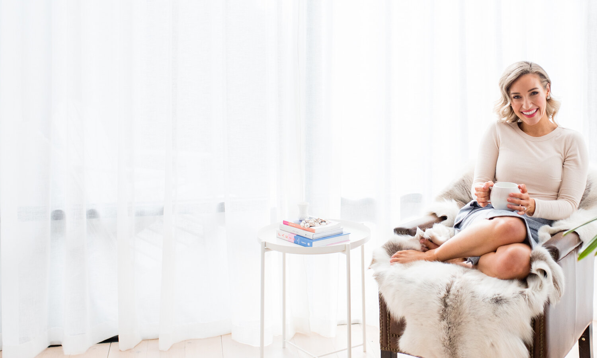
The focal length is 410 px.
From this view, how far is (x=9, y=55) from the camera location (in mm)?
1764

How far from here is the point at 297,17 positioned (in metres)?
1.95

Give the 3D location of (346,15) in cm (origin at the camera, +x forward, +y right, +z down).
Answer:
(205, 24, -82)

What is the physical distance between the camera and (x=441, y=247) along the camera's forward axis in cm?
156

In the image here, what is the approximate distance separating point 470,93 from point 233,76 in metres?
1.27

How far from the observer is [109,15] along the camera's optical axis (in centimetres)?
185

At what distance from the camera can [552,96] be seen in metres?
1.85

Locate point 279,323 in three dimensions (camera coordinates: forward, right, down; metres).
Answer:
(2.10, -0.10, 0.74)

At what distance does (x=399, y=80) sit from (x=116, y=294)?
1792 millimetres

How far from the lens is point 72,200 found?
1857 mm

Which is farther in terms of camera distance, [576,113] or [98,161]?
[576,113]

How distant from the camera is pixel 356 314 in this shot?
2213 mm

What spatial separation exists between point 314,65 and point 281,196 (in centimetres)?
68

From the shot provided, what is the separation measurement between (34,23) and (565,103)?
2.71 meters

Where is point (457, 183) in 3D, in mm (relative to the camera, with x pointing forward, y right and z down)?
(1944, 757, 24)

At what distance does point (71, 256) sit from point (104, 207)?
262 mm

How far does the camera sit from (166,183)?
191 cm

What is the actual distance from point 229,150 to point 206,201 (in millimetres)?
281

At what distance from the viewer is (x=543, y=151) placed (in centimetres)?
178
